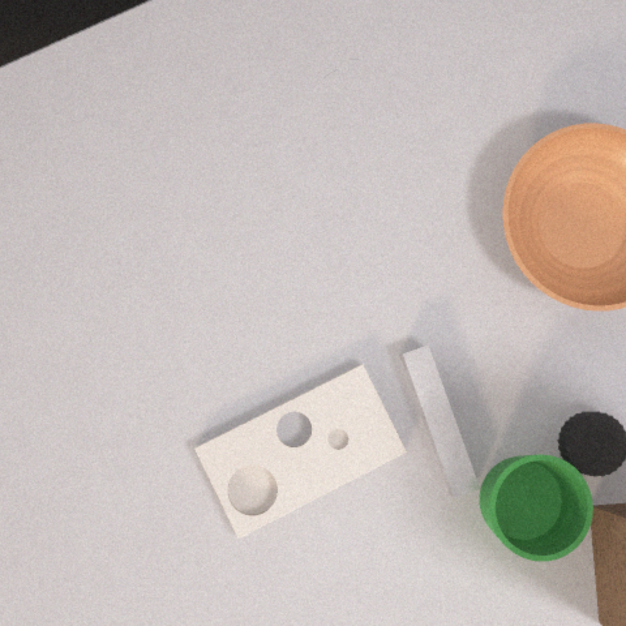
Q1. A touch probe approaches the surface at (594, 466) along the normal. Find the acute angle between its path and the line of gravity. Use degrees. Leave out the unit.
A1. 1

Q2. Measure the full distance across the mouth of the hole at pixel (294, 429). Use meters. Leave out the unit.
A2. 0.02

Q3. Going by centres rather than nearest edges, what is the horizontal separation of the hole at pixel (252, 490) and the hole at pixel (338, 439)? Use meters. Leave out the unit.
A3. 0.06

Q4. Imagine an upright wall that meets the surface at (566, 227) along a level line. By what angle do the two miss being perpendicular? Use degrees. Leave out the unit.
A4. 0

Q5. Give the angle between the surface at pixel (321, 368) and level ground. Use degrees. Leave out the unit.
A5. 0

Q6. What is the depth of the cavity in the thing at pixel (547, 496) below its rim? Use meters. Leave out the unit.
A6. 0.04

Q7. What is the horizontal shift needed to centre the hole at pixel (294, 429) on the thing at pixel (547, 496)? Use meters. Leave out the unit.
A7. 0.16

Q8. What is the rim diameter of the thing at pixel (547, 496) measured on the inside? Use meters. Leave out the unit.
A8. 0.06

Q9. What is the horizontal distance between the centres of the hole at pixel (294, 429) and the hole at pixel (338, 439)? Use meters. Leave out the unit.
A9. 0.03

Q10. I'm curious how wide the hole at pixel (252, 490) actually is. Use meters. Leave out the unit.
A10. 0.03

